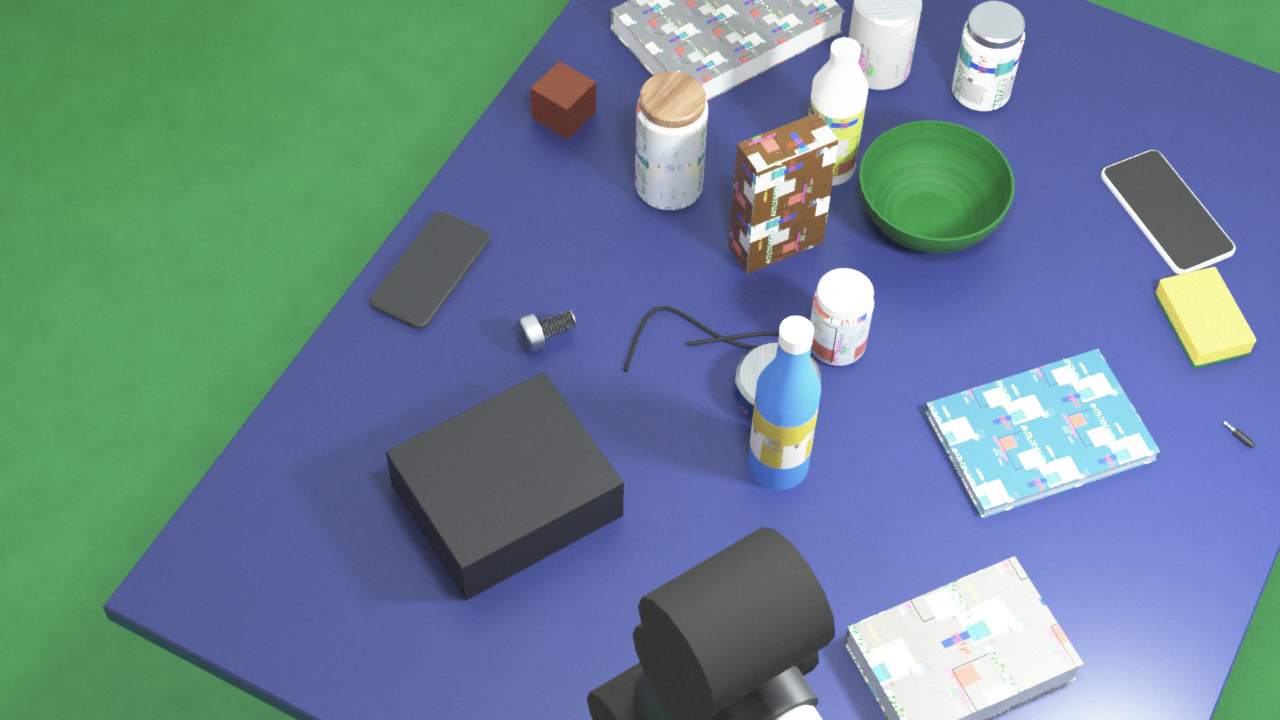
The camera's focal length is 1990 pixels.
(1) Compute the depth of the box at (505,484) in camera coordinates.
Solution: approximately 1.87 metres
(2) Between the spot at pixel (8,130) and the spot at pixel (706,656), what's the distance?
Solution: approximately 2.17 metres
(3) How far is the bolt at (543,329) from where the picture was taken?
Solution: approximately 2.01 metres
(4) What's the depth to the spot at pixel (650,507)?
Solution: approximately 1.93 metres
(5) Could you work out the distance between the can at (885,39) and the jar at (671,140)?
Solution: approximately 0.30 metres
